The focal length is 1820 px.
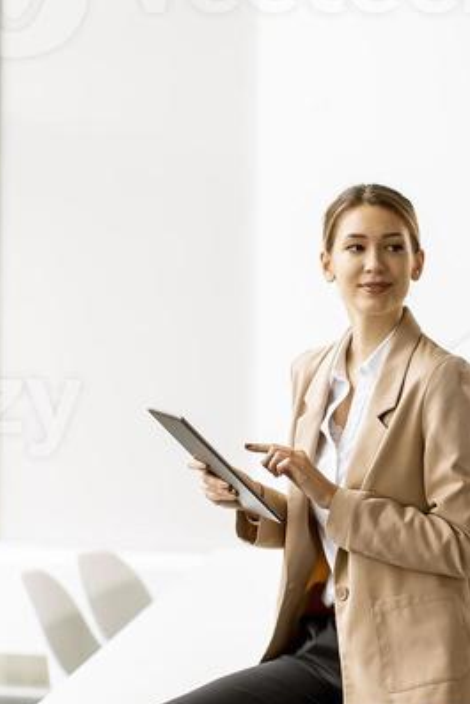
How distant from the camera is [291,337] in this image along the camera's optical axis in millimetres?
6906

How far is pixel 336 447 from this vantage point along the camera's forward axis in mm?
3303

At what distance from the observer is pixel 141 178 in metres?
6.95

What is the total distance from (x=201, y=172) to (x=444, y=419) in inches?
154

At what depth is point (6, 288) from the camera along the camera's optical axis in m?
7.06

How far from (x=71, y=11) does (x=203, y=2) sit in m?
0.50

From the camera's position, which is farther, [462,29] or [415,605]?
[462,29]

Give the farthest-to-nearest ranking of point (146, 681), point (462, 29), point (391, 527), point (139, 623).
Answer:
1. point (462, 29)
2. point (139, 623)
3. point (146, 681)
4. point (391, 527)

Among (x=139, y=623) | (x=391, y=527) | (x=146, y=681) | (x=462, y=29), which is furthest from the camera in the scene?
(x=462, y=29)

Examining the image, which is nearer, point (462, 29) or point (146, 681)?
point (146, 681)

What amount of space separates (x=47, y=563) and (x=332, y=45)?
223 cm

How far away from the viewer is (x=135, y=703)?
3439 mm

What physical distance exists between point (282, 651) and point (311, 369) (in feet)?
1.77

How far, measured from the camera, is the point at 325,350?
345 cm

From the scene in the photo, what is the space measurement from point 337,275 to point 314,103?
363 cm

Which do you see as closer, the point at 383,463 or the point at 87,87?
the point at 383,463

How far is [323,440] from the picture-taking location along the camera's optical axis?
3.32 meters

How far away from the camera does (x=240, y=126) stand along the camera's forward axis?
22.6ft

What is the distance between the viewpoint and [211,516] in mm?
6943

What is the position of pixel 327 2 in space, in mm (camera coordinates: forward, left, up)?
(6817, -346, 1301)

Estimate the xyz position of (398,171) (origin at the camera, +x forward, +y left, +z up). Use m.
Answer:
(6.79, -0.61, 0.68)

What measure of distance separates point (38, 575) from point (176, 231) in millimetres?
2561

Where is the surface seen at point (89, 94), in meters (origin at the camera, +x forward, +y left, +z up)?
(6.98, 0.55, 0.97)
